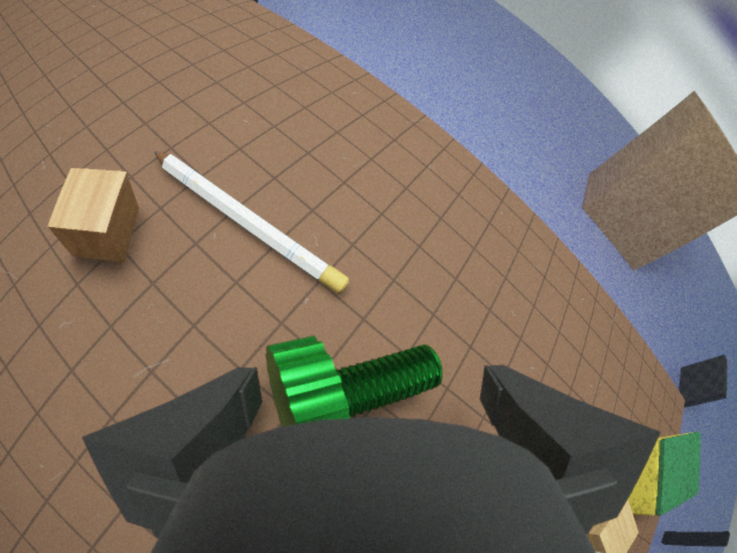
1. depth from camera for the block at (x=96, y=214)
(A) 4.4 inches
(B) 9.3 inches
A
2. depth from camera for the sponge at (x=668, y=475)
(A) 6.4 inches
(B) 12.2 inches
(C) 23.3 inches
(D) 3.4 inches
A
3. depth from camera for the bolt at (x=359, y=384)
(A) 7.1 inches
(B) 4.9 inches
B
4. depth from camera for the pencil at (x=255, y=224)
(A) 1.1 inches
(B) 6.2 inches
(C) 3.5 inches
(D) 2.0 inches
B
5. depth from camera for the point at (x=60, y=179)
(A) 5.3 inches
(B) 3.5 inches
A
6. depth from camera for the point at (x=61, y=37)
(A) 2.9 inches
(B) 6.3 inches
B
